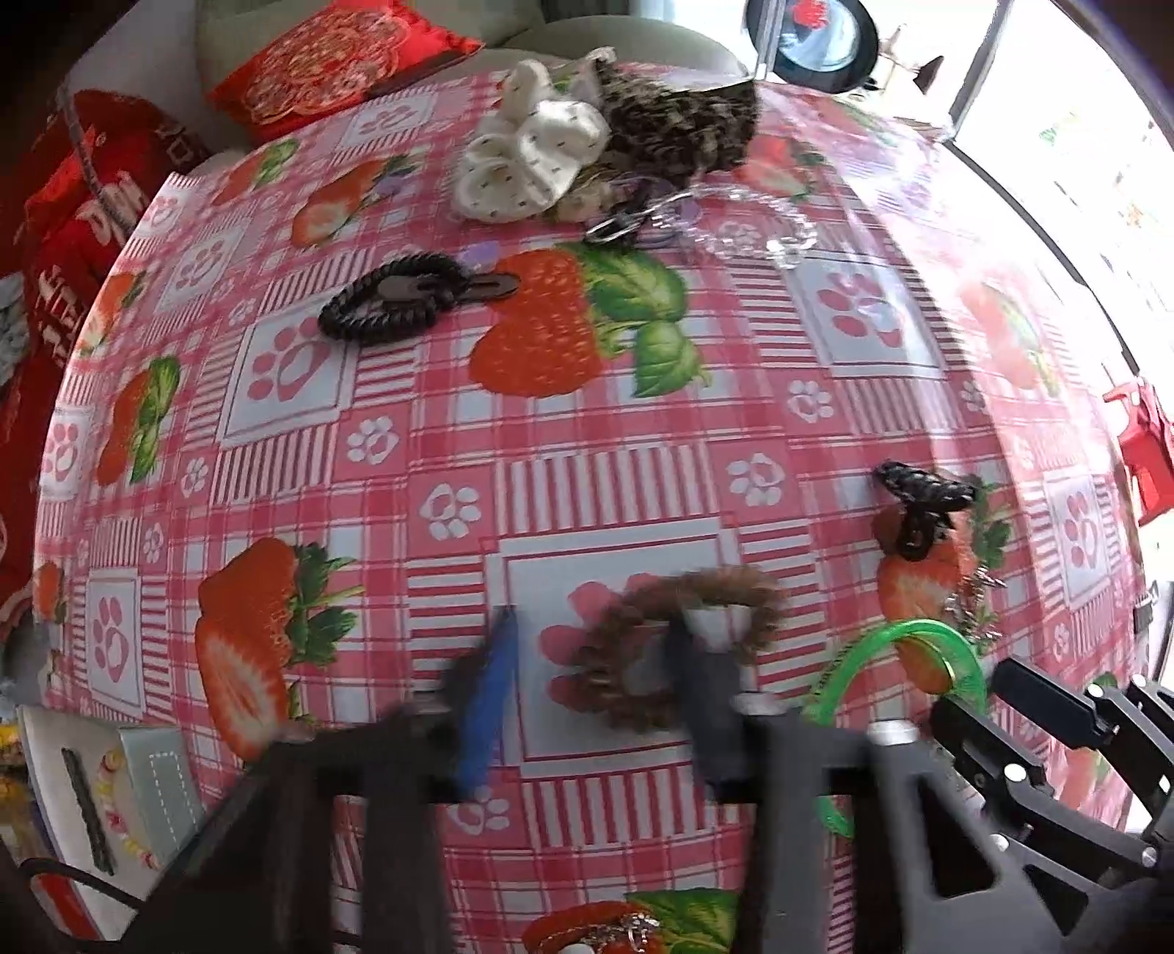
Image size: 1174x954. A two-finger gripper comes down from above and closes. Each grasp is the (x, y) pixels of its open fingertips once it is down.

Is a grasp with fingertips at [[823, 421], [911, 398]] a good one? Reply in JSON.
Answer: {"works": false, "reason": "misses"}

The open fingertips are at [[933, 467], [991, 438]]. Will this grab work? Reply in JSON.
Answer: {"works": false, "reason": "misses"}

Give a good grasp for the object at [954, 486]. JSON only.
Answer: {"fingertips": [[882, 528], [938, 474]]}

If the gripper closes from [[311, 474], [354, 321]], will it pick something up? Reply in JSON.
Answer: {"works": false, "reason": "finger_hits_object"}

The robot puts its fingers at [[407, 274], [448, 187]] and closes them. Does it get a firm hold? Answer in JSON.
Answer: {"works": false, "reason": "finger_hits_object"}

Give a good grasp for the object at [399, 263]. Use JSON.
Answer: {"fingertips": [[377, 381], [411, 244]]}

